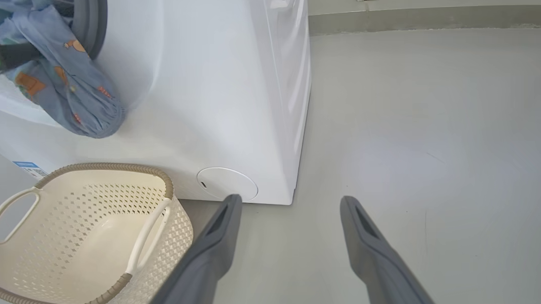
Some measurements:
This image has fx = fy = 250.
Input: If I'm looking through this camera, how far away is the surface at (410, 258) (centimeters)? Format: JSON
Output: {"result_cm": 34.1}
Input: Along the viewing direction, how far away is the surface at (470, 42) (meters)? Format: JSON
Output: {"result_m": 0.680}
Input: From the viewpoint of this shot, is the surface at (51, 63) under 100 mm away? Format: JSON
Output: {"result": false}
